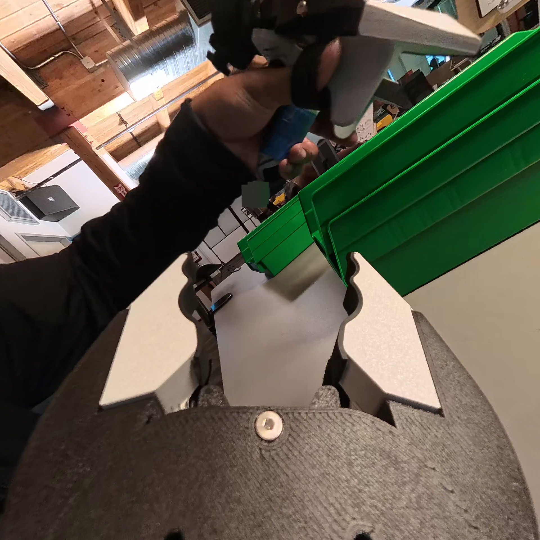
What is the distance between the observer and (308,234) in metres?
0.52

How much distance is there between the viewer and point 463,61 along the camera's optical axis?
3.12m

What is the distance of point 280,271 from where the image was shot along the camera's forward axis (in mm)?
505

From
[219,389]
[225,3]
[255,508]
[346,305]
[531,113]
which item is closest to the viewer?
[255,508]

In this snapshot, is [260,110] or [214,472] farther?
[260,110]

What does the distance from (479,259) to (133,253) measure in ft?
1.14

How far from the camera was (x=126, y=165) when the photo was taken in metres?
4.12

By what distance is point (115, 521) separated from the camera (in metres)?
0.04

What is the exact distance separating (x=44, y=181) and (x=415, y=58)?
688.7 centimetres

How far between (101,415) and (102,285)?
0.29 m

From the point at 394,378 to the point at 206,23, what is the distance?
3.17 metres

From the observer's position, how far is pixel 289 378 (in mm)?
218

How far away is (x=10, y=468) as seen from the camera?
186mm

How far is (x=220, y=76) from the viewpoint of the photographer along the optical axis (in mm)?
4020

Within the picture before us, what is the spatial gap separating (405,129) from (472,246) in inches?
4.51

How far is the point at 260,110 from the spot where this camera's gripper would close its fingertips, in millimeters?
122

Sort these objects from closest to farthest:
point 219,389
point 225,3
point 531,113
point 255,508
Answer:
1. point 255,508
2. point 219,389
3. point 531,113
4. point 225,3

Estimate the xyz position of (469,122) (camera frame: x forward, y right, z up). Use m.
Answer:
(0.155, 0.137, 0.101)

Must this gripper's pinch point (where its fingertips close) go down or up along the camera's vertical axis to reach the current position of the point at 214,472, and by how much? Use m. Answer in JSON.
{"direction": "down", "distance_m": 0.054}

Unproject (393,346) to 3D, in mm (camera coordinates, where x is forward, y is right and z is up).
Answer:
(74, 41, -25)

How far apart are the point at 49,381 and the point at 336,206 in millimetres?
372

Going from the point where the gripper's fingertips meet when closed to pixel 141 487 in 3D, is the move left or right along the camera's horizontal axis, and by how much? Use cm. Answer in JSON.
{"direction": "left", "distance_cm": 2.2}

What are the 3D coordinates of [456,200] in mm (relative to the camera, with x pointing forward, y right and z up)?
(175, 144, 54)

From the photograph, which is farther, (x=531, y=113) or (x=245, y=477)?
(x=531, y=113)

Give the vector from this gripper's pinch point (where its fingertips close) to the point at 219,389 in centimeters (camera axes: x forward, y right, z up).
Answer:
(-9.3, -1.2, -4.7)

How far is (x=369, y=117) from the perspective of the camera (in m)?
2.64
